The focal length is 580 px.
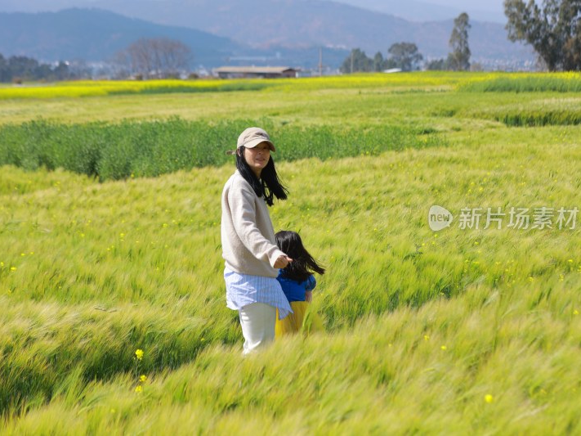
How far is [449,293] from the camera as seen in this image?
4592 mm

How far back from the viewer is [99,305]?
3.60 metres

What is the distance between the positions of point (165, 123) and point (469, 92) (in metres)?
27.0

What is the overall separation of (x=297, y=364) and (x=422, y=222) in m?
4.05

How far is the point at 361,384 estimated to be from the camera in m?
2.54

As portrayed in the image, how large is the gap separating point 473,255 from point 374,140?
950cm

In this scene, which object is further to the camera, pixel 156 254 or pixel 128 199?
pixel 128 199

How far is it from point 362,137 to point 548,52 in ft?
222

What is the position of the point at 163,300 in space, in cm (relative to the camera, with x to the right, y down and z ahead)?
(-89, 57, 401)

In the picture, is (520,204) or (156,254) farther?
(520,204)

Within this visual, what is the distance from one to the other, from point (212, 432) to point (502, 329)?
1737mm

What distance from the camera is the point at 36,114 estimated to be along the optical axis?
3315cm

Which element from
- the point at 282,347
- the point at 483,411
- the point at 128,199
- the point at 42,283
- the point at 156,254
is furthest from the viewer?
the point at 128,199

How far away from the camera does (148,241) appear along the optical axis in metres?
5.82

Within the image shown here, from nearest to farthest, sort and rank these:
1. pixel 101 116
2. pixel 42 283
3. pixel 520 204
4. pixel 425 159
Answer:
pixel 42 283, pixel 520 204, pixel 425 159, pixel 101 116

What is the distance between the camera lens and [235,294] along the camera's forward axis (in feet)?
10.8

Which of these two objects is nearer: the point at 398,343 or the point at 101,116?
the point at 398,343

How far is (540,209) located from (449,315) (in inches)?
145

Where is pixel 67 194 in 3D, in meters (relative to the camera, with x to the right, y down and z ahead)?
(-3.54, -0.38, 9.12)

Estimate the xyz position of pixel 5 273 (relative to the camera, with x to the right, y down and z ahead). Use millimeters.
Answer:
(-2324, 453, 4676)

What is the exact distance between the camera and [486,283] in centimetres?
453

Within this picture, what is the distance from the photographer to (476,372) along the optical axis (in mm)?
2678

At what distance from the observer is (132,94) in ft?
205
